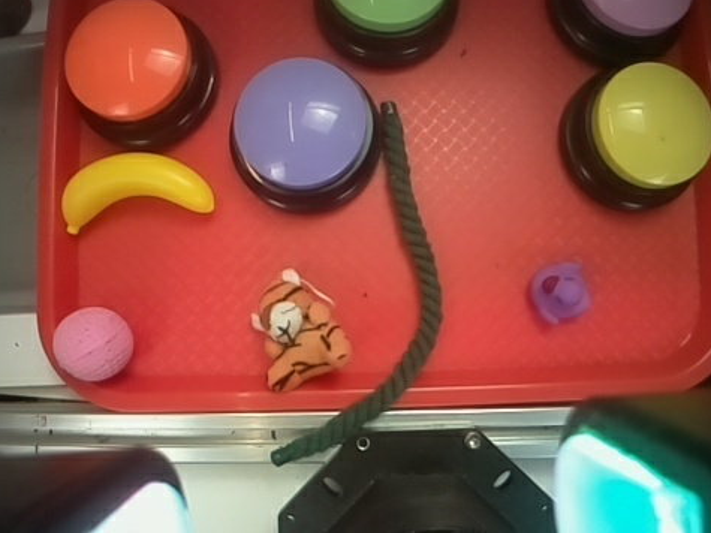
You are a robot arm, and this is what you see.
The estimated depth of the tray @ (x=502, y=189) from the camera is 294 millimeters.
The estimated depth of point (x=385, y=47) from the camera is 288 millimeters.
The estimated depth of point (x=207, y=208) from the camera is 291 millimeters.
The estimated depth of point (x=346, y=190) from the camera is 284 millimeters.
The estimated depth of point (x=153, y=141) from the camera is 295 millimeters.
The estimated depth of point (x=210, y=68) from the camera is 295 millimeters.
